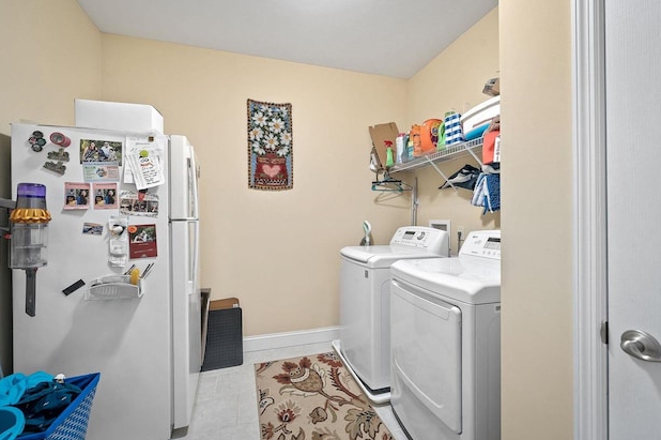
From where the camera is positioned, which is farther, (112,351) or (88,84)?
(88,84)

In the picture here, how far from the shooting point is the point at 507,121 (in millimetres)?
918

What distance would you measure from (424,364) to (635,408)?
724 mm

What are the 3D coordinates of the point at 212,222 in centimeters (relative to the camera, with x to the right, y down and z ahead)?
(-103, 2, 239)

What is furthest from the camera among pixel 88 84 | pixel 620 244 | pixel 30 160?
pixel 88 84

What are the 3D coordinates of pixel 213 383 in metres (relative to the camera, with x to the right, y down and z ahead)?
(-0.84, 1.18, 1.98)

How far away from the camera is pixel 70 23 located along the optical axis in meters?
1.75

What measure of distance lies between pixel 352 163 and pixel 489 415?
85.8 inches

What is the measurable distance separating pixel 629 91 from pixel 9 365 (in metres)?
2.50

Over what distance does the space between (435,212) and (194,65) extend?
247 centimetres

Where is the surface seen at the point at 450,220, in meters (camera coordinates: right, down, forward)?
(1.00, 0.00, 2.31)

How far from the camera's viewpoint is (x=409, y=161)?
7.65ft

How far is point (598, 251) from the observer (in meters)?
0.69

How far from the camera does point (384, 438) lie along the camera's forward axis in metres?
1.50

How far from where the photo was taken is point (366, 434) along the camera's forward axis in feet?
5.03

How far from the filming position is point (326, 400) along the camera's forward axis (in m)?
1.80

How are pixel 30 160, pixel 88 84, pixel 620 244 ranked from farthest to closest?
pixel 88 84 → pixel 30 160 → pixel 620 244

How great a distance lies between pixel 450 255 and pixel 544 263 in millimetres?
1498

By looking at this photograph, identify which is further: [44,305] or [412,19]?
[412,19]

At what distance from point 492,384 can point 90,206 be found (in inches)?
76.2

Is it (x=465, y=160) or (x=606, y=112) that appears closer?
(x=606, y=112)

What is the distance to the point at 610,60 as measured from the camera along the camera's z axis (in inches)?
26.7

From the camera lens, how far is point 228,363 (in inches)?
87.2
